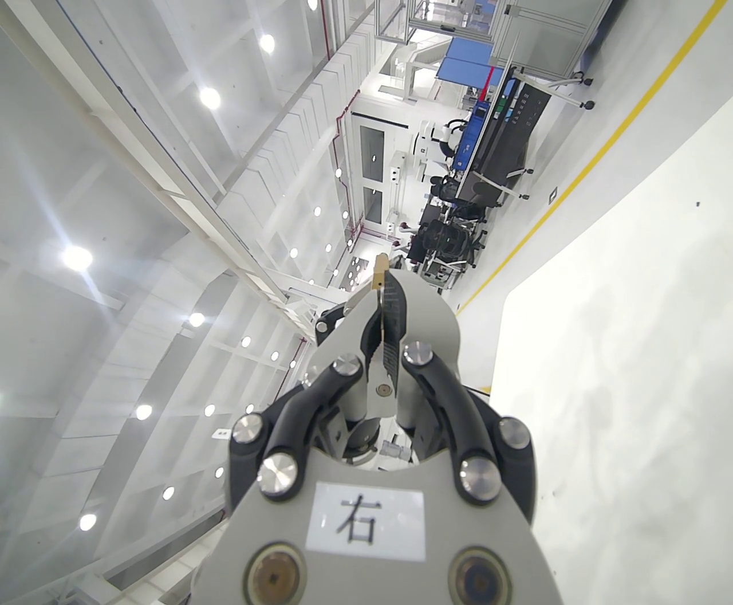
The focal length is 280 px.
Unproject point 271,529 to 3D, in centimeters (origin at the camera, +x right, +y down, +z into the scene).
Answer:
(-2.1, 5.6, 5.8)

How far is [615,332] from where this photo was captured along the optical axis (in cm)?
30.8

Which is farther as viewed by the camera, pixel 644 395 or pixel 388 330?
pixel 644 395

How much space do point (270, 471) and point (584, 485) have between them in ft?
1.259

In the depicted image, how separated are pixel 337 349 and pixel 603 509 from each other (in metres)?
0.348

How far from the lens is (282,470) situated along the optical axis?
6.8cm

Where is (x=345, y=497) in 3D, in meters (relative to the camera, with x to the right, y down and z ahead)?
(-0.004, 0.052, 0.065)

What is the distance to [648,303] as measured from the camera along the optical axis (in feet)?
0.901

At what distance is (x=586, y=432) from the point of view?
0.303 meters

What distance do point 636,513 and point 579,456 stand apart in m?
0.090

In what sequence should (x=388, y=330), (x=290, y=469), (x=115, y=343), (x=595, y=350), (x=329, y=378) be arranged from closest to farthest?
(x=290, y=469)
(x=329, y=378)
(x=388, y=330)
(x=595, y=350)
(x=115, y=343)

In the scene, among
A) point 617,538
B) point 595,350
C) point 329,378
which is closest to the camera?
point 329,378

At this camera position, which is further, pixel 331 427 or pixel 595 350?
pixel 595 350

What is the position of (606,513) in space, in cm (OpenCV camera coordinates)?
(24.2, 22.6, 23.6)

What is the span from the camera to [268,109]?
492.5 centimetres

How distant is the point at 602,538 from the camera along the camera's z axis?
0.747ft

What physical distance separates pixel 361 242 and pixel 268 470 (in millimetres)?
8459

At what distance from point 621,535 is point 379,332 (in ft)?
1.041

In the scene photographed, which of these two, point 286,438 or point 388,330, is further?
point 388,330

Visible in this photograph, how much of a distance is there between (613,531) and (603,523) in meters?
0.014

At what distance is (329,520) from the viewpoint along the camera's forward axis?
6.0cm

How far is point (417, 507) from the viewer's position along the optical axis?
62 millimetres

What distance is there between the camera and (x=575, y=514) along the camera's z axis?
270 mm
